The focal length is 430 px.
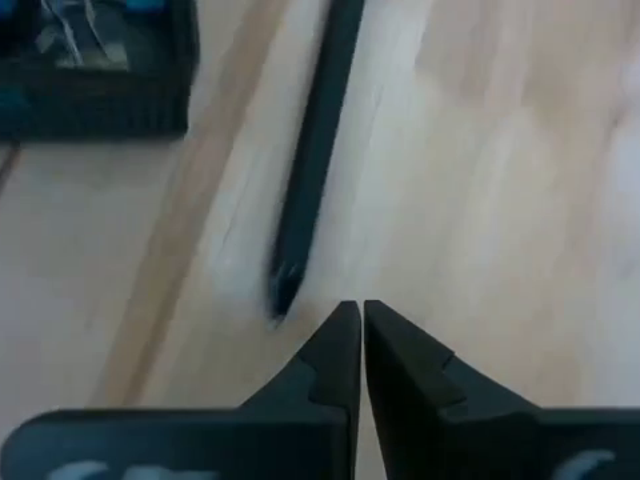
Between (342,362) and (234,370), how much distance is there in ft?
0.163

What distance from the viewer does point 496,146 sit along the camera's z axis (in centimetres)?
14.9

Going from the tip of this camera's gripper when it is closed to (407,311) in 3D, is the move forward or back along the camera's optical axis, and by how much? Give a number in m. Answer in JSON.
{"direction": "forward", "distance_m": 0.021}

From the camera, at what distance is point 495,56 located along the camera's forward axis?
0.501ft

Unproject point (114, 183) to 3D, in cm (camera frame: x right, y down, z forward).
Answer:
(-5.1, -1.4, 10.6)

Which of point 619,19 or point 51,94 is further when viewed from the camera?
point 619,19

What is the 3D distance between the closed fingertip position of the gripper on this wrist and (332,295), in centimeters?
1.6

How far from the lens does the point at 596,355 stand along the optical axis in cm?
15.6

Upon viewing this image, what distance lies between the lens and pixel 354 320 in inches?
3.60

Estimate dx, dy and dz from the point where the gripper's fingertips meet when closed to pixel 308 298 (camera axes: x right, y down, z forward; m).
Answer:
(-0.014, -0.004, 0.011)

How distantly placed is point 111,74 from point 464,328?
12.0 centimetres

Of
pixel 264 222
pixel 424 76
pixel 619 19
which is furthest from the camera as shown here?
pixel 619 19

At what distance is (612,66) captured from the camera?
0.570 ft

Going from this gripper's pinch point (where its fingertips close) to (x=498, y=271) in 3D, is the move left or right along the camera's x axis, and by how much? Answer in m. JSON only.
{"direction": "right", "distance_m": 0.049}

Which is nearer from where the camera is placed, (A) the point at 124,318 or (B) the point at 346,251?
(A) the point at 124,318

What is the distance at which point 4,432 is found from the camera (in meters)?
0.094

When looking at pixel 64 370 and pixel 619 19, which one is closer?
pixel 64 370

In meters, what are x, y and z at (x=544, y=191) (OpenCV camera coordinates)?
(0.081, -0.017, 0.155)

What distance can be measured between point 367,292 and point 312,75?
0.216 feet

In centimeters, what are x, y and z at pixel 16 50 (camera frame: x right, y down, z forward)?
(-6.6, -4.1, 9.4)

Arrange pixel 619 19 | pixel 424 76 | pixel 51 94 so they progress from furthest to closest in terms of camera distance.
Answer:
pixel 619 19 > pixel 424 76 > pixel 51 94

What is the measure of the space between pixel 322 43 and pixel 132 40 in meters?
0.053

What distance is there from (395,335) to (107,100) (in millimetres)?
81

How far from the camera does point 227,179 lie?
0.380 feet

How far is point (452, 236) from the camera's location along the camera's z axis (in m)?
0.139

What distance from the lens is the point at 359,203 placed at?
12.9 centimetres
